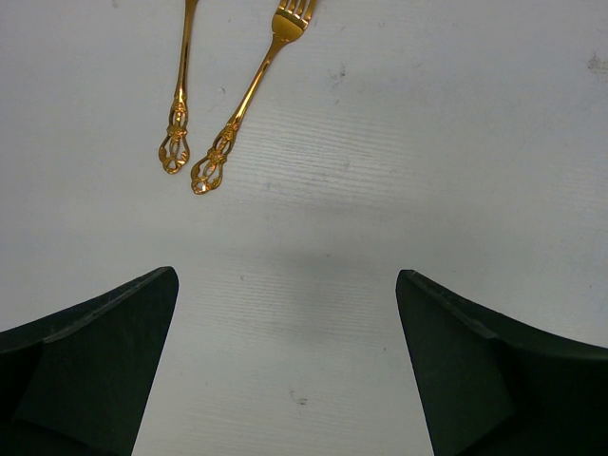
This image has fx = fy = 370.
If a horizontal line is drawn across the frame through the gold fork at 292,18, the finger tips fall below it.
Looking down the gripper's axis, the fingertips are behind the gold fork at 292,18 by 23 centimetres.
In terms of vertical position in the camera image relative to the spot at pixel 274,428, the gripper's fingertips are further up.
